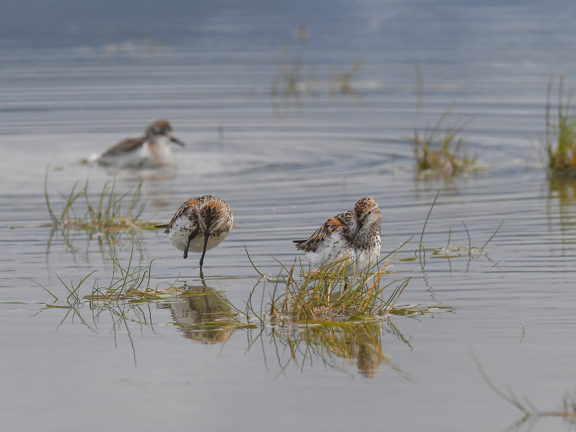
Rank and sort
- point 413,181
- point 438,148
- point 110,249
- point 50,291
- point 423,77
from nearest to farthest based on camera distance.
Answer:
point 50,291, point 110,249, point 413,181, point 438,148, point 423,77

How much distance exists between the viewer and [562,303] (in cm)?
758

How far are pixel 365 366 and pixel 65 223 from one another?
5600 millimetres

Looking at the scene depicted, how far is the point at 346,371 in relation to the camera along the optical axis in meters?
6.20

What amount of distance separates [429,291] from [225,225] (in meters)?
2.09

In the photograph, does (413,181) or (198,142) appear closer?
(413,181)

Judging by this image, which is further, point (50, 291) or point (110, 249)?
point (110, 249)

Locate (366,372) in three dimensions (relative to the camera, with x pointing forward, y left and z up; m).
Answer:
(6.19, -0.49, -0.98)

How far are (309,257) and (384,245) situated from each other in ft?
5.74

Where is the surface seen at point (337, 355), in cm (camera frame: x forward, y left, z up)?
(650, -32, -91)

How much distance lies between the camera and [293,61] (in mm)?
30438

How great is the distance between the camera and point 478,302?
7.73 m

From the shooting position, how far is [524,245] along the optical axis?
31.8ft

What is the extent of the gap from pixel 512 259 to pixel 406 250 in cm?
105

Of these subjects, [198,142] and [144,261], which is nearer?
[144,261]

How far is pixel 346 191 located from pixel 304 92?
39.0 ft

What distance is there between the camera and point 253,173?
15.2 metres

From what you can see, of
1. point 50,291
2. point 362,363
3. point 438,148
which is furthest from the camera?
point 438,148

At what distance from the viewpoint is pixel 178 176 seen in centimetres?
1561

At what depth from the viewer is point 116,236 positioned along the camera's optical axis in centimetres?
1060

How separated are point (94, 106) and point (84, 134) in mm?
3974

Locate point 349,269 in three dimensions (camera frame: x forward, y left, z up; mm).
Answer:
(8164, -505, -440)

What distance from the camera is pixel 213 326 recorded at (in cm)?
721
